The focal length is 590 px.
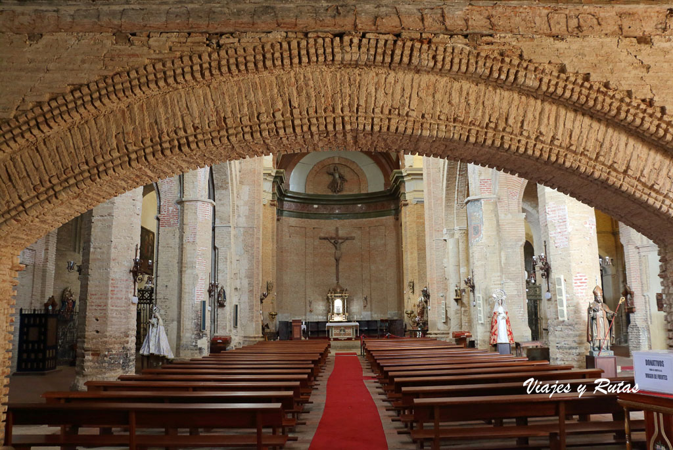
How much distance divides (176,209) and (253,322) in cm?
685

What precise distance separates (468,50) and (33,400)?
9.08 metres

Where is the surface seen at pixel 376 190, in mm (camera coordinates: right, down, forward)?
(2263, -1950, 32781)

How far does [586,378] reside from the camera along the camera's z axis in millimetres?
7008

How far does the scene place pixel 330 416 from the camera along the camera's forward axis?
8.09 meters

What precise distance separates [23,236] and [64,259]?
608 inches

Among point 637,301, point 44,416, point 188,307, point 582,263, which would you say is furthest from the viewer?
point 637,301

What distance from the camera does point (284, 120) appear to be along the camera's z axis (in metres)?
5.74

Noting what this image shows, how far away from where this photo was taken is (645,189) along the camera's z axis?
5.75m

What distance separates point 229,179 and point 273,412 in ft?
47.3

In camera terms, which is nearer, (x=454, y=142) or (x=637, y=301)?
(x=454, y=142)

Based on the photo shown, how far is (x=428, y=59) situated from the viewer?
18.5 feet

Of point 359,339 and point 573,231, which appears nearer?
point 573,231

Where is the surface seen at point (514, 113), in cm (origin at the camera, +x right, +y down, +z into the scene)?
(176, -110, 578)

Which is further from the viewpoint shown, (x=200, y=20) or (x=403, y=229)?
(x=403, y=229)

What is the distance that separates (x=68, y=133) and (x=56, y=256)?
15.6 metres

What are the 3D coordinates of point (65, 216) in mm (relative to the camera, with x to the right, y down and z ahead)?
(-2697, -85, 5824)

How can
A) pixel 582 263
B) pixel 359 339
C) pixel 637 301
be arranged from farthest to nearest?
pixel 359 339, pixel 637 301, pixel 582 263

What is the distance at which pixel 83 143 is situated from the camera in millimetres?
5508

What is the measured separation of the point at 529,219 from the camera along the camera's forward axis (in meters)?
25.5

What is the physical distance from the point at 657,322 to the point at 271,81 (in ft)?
53.7

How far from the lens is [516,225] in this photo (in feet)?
50.6

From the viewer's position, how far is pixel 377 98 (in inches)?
228
